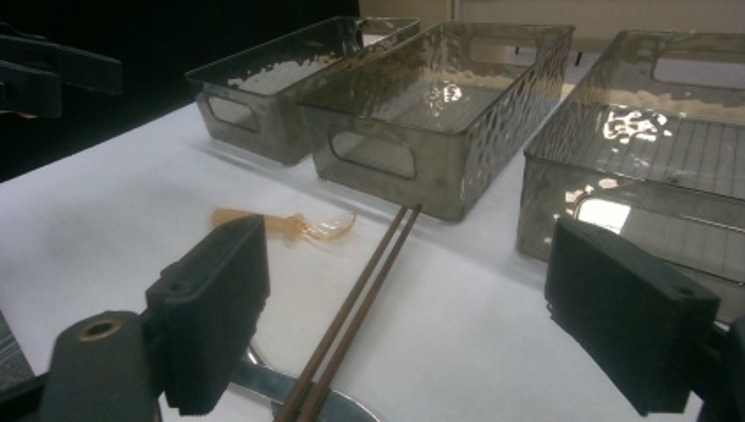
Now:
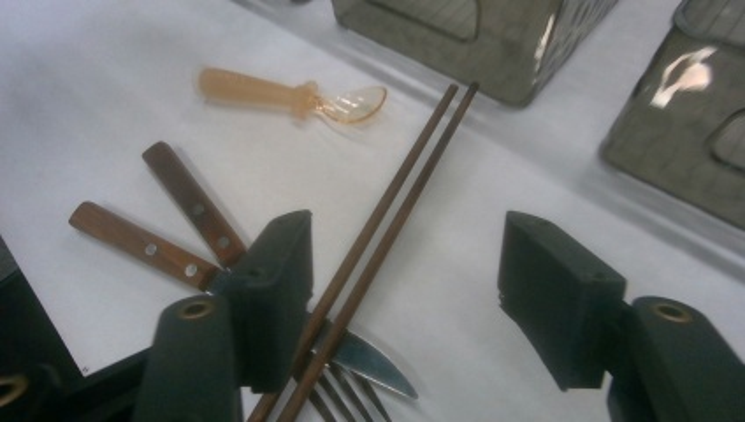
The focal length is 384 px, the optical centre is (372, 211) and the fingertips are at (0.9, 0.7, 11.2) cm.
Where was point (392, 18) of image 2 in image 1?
[359, 170]
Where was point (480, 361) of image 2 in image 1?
[441, 407]
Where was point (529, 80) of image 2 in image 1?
[458, 203]
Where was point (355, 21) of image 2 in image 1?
[332, 174]
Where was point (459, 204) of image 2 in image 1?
[416, 291]
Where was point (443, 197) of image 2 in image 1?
[403, 287]
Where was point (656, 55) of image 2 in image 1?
[525, 175]
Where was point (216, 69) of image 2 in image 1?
[225, 209]
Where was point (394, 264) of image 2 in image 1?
[367, 338]
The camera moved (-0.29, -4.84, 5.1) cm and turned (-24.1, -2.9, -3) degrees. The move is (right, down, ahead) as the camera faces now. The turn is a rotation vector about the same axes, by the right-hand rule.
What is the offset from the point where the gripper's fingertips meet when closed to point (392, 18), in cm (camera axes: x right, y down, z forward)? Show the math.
Same point in image 1: (359, 170)
Lens distortion: small
With the camera's turn undone = (359, 170) rotated by (24.1, 2.9, 3) degrees = (385, -13)
Disparity in y = -13 − 18 = -31 px
Pixels from centre = -13 − 211 = -224 px
Depth = (focal length × move down − pixels from centre × move ahead) ÷ disparity = (384 × (-4.84) − (-224) × 5.1) ÷ (-31) = (-1858.56 − (-1142.4)) ÷ (-31) = -716.16 ÷ (-31) = 23.1 cm
Right of the camera = (x − centre x) × depth ÷ focal length = (392 − 372) × 23.1 ÷ 384 = 1.2 cm
Down from the camera = (y − centre y) × depth ÷ focal length = (18 − 211) × 23.1 ÷ 384 = -11.6 cm
From the fingertips = (right, down, depth) − fingertips = (1.2, -11.6, 23.1) − (0.9, 0.7, 11.2) = (0.3, -12.3, 11.9) cm
Between the fingers? no
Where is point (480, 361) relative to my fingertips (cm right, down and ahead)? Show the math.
Same point in image 1: (441, 407)
Lens distortion: small
With the camera's turn undone = (441, 407) rotated by (24.1, 2.9, 3) degrees = (447, 235)
Disparity in y = 235 − 361 = -126 px
Pixels from centre = 235 − 211 = 24 px
Depth = (focal length × move down − pixels from centre × move ahead) ÷ disparity = (384 × (-4.84) − 24 × 5.1) ÷ (-126) = (-1858.56 − 122.4) ÷ (-126) = -1980.96 ÷ (-126) = 15.7 cm
Right of the camera = (x − centre x) × depth ÷ focal length = (480 − 372) × 15.7 ÷ 384 = 4.4 cm
Down from the camera = (y − centre y) × depth ÷ focal length = (361 − 211) × 15.7 ÷ 384 = 6.1 cm
From the fingertips = (right, down, depth) − fingertips = (4.4, 6.1, 15.7) − (0.9, 0.7, 11.2) = (3.5, 5.4, 4.5) cm
Between the fingers? no
